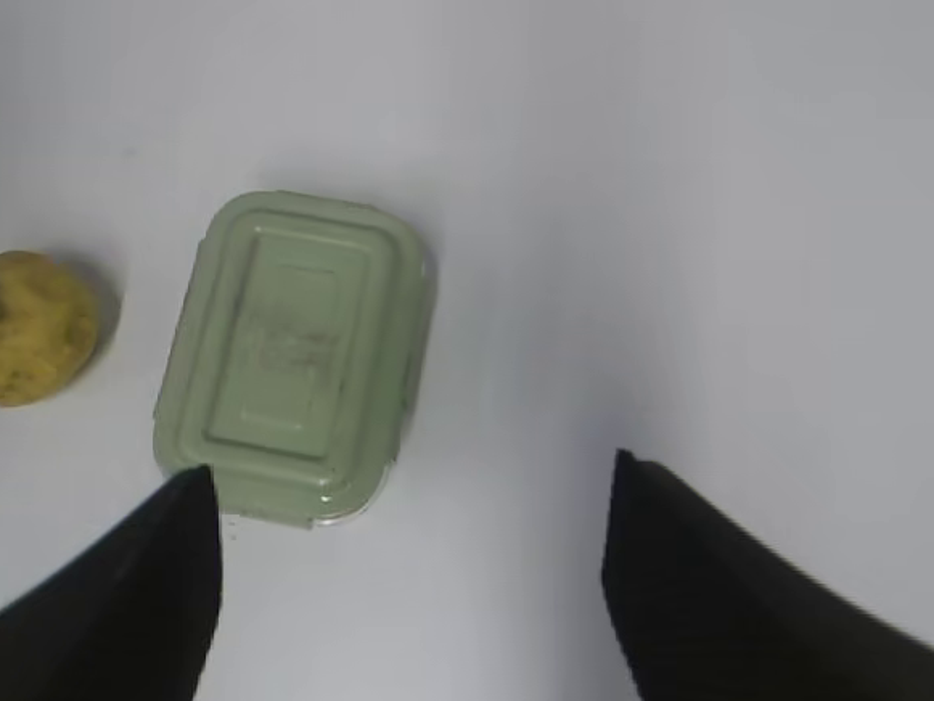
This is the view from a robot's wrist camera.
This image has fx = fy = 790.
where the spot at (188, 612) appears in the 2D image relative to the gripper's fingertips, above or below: below
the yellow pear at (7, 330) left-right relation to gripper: left
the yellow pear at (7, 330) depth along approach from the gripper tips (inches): 8.9
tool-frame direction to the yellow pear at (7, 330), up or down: down
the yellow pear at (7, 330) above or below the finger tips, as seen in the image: above
